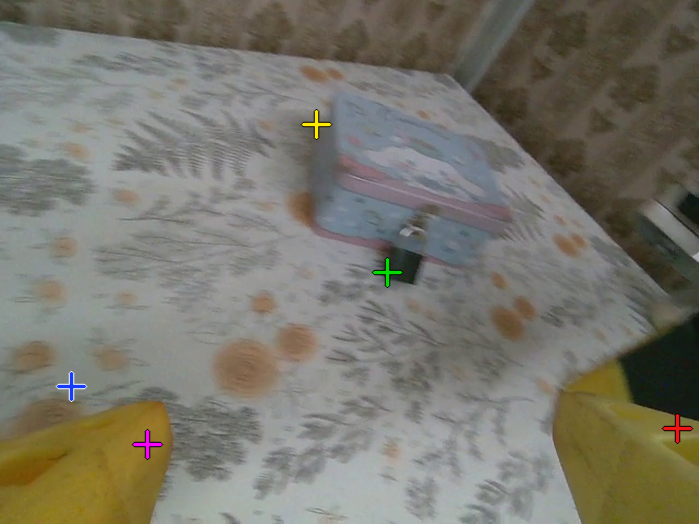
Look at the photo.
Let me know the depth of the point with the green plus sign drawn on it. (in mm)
approx. 377mm
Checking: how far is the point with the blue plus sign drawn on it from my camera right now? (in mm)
approx. 230mm
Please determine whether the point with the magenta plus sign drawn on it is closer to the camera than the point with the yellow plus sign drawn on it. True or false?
true
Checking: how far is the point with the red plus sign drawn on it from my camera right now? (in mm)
approx. 70mm
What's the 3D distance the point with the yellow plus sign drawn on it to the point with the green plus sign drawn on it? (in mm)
approx. 220mm
